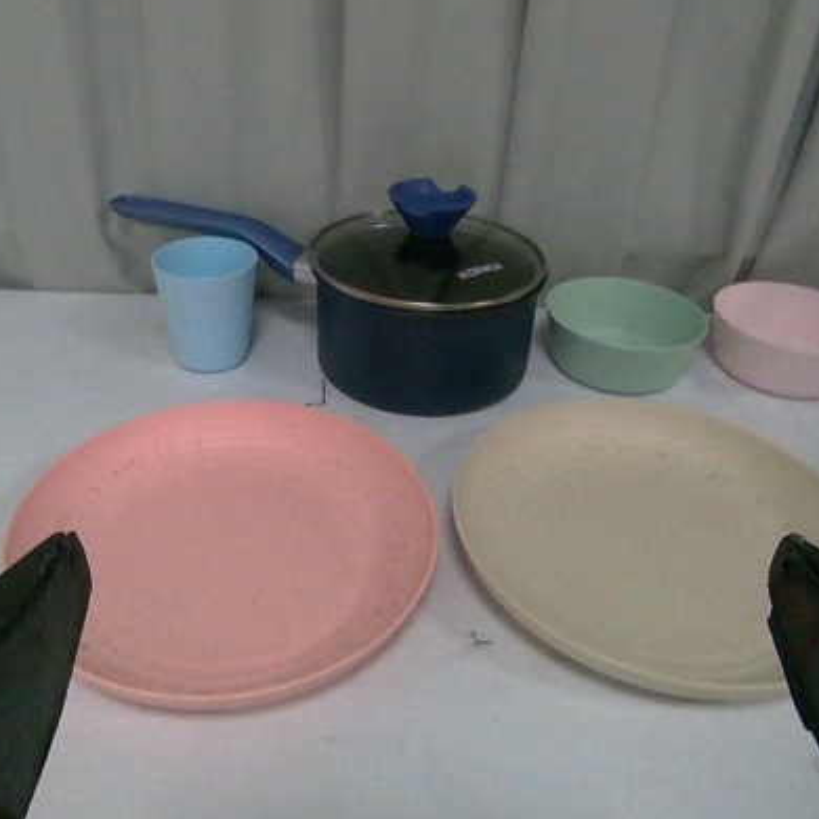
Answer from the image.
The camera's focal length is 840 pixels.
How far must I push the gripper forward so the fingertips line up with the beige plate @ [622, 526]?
approximately 29.2cm
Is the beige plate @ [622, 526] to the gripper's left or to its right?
right
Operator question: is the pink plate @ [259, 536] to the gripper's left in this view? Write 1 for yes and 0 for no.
1
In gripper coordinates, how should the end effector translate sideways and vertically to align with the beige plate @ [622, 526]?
15.7cm right, 25.1cm down
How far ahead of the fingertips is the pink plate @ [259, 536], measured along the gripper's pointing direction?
approximately 28.1cm
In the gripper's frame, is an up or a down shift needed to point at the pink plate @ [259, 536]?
down
